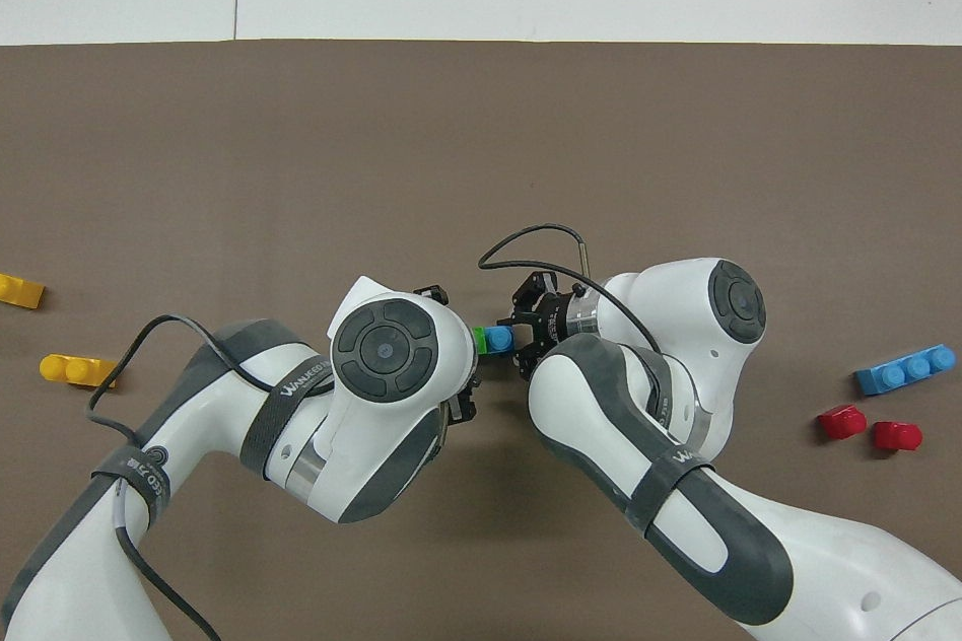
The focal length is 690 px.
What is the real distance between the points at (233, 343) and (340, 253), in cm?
40.3
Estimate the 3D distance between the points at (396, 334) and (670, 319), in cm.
22.7
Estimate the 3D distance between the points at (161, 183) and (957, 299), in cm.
100.7
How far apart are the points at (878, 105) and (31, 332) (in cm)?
109.7
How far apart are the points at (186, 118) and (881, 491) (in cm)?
98.0
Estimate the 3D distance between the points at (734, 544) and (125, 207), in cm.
83.2
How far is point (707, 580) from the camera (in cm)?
42.1
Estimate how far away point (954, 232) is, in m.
0.88
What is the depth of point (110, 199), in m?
0.88
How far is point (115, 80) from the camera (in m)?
0.89
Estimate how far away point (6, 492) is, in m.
0.84
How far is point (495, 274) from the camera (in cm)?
87.0
